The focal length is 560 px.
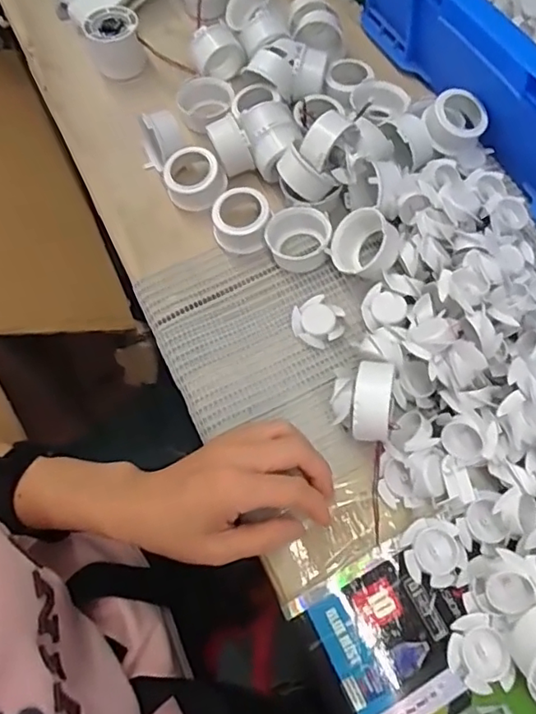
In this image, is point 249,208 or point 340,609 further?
point 249,208

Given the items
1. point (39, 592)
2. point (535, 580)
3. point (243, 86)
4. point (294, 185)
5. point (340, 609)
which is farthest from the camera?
point (243, 86)

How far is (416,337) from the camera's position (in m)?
0.38

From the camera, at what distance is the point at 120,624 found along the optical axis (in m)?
0.42

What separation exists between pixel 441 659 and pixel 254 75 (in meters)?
0.49

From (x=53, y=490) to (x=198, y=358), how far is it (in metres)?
0.14

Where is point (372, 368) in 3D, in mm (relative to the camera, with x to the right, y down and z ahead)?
(72, 7, 378)

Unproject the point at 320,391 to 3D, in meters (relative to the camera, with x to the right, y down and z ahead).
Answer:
(0.040, 0.025, 0.422)

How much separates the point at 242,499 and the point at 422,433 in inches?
4.96

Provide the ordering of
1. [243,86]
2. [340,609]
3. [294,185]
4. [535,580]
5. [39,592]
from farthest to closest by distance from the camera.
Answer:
[243,86]
[294,185]
[340,609]
[535,580]
[39,592]

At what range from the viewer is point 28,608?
258mm

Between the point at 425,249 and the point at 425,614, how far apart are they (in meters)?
0.25

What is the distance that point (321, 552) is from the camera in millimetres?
378

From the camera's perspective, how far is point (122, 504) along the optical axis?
1.159ft

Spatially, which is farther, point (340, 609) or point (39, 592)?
point (340, 609)

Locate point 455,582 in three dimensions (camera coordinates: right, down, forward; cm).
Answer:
(11.9, 14.1, 35.6)

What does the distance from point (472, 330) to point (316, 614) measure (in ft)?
0.72

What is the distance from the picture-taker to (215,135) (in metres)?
0.48

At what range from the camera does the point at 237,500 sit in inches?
13.68

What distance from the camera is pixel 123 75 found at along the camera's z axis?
0.57m

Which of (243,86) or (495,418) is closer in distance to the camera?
(495,418)

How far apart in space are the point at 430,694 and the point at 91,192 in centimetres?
47.7

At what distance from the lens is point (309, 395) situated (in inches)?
16.60
